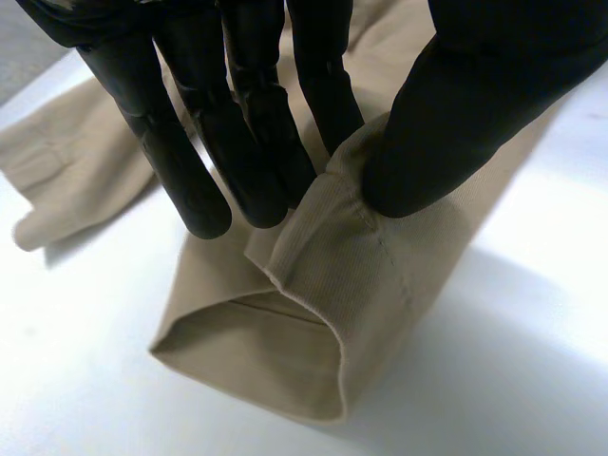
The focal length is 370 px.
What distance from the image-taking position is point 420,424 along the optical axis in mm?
131

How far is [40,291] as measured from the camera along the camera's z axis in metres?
0.219

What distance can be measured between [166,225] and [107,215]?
5.0 centimetres

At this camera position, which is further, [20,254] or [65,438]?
[20,254]

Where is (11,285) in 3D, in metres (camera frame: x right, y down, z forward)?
(-0.184, 0.034, 0.232)

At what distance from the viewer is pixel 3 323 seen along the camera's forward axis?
0.211 metres

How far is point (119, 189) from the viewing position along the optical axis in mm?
239

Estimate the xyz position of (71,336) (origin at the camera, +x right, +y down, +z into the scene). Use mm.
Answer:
(-119, 54, 189)

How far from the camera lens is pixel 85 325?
191mm

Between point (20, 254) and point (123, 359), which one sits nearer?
point (123, 359)

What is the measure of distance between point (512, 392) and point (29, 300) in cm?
25.0

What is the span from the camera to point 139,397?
6.32 inches

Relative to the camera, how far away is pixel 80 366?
177mm

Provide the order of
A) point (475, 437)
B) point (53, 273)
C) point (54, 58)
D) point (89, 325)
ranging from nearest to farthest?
1. point (475, 437)
2. point (89, 325)
3. point (53, 273)
4. point (54, 58)

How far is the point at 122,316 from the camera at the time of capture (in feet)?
0.616

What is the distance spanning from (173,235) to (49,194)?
90mm

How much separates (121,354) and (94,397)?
0.066ft
